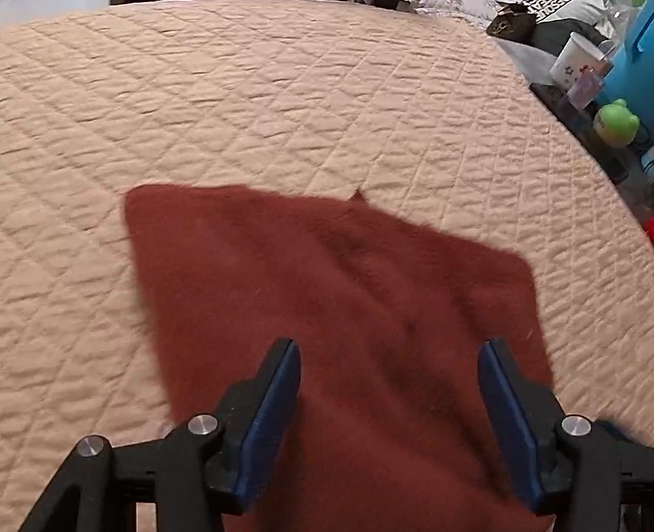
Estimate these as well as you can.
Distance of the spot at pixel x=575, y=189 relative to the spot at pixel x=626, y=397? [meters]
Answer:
0.206 meters.
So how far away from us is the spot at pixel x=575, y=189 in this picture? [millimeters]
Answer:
334 millimeters.
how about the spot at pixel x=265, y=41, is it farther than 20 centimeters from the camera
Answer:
Yes.
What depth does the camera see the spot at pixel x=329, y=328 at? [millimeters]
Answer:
165 millimeters.
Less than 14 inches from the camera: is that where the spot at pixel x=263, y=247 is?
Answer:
Yes.
